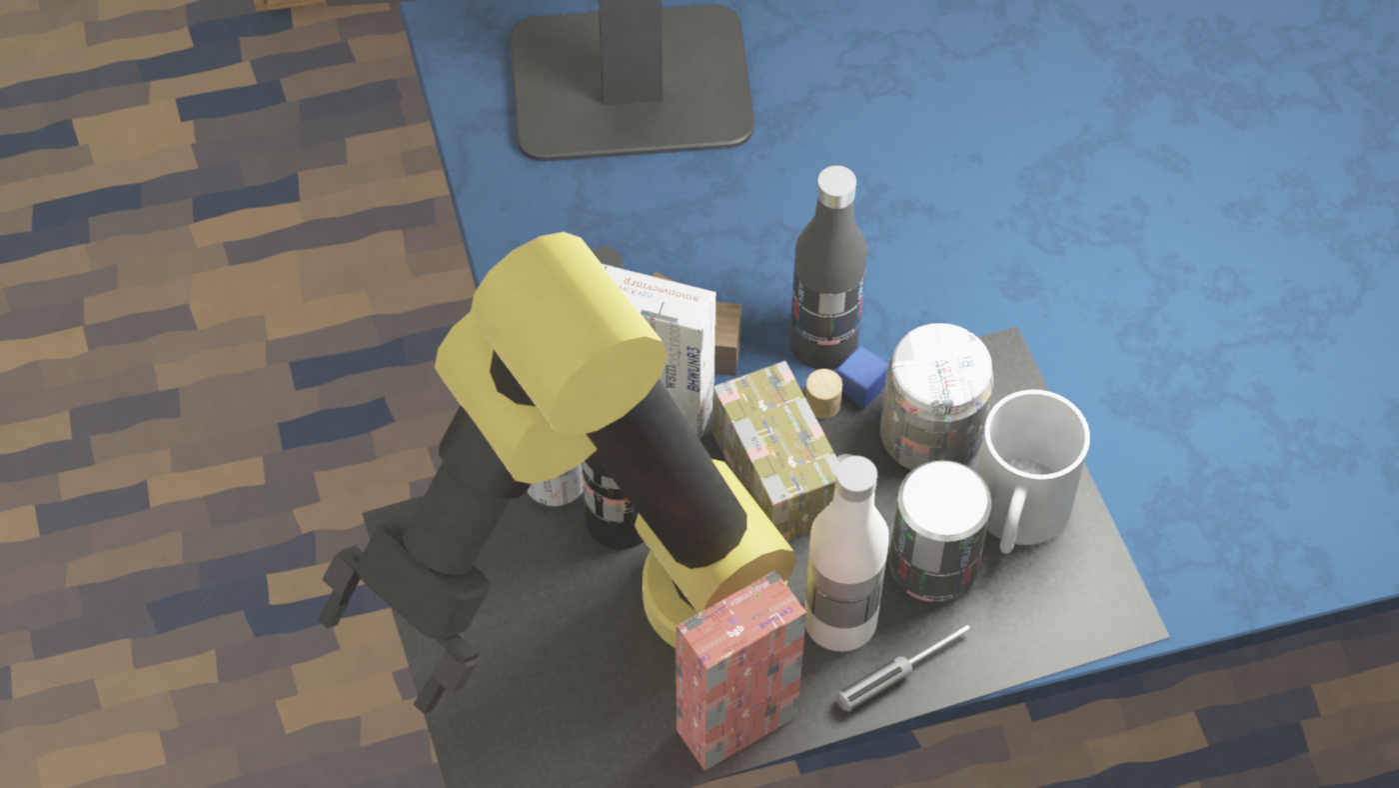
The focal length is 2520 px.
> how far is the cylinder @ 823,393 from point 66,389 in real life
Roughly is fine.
approx. 126 centimetres
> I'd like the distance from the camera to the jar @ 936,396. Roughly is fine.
approx. 204 centimetres
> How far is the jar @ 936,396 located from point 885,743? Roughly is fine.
approx. 85 centimetres
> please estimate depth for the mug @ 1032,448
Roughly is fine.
approx. 212 centimetres
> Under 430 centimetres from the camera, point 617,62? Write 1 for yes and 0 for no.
1
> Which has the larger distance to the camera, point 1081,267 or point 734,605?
point 1081,267
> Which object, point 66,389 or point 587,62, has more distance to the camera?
point 66,389
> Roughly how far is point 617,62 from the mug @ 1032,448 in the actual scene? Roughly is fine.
approx. 52 centimetres
